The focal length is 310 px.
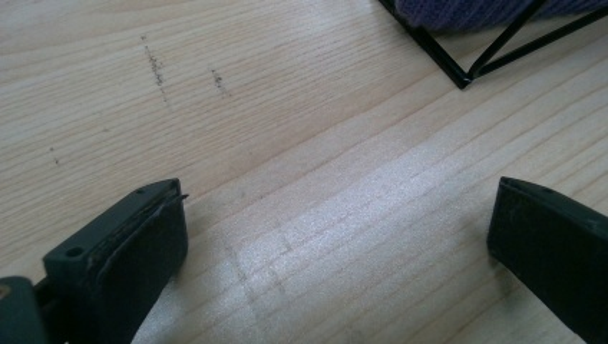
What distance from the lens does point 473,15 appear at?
113 mm

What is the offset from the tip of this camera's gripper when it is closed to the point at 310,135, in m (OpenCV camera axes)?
(-0.007, -0.021, 0.001)

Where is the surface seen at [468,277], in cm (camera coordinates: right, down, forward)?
(5.0, 3.2, 9.4)

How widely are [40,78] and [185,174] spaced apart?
0.080m

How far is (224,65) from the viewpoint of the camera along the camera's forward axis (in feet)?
0.421

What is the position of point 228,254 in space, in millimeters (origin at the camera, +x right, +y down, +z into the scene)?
(-24, 26, 98)

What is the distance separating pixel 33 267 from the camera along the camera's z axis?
3.85 inches

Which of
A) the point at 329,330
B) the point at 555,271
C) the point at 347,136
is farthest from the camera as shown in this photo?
the point at 347,136

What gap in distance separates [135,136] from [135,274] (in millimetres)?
66

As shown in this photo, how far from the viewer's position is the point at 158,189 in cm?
7.7

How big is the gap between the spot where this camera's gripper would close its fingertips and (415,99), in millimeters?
49

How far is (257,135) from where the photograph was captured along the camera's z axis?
4.53 inches

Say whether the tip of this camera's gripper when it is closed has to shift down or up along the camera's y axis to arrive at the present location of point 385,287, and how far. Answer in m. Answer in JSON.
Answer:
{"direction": "down", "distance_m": 0.027}

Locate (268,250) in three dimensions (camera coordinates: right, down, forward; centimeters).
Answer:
(-1.1, 2.5, 9.9)

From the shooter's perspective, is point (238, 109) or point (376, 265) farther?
point (238, 109)

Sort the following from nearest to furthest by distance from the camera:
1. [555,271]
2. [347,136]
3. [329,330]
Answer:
[555,271], [329,330], [347,136]

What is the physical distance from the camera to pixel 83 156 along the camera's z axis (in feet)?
0.370

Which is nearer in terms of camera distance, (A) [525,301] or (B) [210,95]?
(A) [525,301]

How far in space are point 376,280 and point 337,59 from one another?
87 millimetres

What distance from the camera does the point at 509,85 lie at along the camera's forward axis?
0.123 metres

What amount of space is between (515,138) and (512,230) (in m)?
0.055

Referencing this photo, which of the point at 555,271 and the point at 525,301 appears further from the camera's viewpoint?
the point at 525,301

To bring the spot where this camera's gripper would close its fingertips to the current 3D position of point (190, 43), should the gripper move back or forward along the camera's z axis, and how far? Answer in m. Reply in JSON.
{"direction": "forward", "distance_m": 0.020}

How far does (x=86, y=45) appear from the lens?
134 mm

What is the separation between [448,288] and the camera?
93mm

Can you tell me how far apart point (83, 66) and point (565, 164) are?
0.624 ft

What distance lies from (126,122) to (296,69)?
2.71 inches
